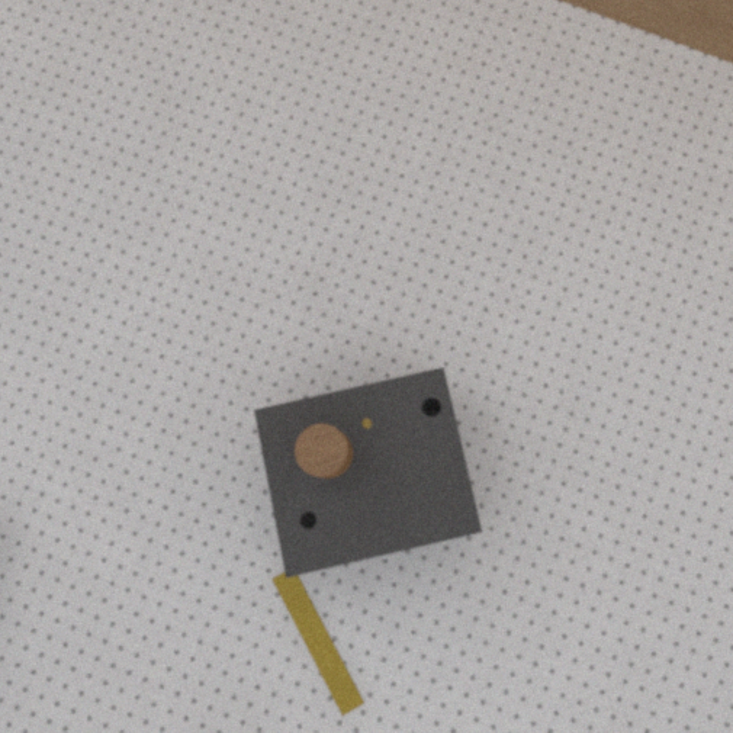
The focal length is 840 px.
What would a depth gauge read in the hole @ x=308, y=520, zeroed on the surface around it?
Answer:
20 mm
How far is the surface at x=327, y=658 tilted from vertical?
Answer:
90 deg
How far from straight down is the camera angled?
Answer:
10 deg
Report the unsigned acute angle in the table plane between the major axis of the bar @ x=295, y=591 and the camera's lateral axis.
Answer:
61 deg
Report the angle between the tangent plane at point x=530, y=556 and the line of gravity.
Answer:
90 deg
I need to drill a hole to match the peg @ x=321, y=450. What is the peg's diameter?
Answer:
32 mm
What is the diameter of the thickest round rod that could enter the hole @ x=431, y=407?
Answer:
13 mm
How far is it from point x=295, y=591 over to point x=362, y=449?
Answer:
129 mm
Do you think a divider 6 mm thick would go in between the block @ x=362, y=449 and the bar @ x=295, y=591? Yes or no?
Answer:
no
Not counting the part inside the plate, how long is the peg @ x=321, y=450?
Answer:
38 mm
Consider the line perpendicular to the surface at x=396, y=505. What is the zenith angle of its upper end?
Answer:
0 deg
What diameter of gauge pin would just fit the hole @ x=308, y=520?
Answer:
11 mm
